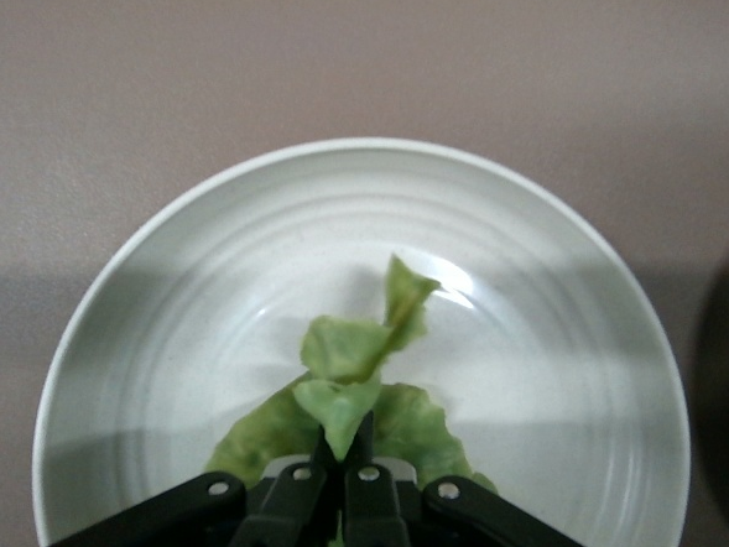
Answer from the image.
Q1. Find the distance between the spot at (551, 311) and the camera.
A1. around 15.1 cm

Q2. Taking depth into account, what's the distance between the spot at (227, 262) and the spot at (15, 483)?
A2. around 10.7 cm

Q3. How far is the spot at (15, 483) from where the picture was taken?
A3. around 16.6 cm

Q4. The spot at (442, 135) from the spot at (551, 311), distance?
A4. around 7.0 cm

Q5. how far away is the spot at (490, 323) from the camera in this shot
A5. around 15.5 cm

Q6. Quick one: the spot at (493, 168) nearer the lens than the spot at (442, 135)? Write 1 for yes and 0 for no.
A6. 1

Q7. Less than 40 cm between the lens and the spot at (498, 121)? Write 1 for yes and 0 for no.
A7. 1

